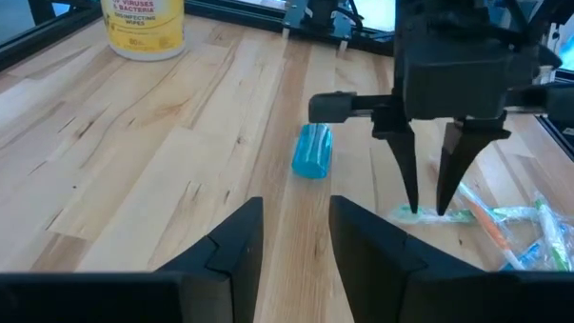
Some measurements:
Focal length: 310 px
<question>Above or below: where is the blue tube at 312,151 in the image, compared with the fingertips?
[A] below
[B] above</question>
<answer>[B]</answer>
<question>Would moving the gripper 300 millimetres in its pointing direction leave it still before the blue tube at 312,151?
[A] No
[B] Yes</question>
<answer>[A]</answer>
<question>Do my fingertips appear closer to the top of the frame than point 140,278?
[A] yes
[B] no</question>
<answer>[A]</answer>
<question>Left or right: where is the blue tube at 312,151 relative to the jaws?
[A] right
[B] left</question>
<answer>[A]</answer>
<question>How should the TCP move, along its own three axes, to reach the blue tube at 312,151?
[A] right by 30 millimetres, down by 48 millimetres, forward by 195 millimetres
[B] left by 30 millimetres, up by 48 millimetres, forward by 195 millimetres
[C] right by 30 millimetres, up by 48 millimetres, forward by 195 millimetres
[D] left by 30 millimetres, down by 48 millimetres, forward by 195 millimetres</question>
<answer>[A]</answer>
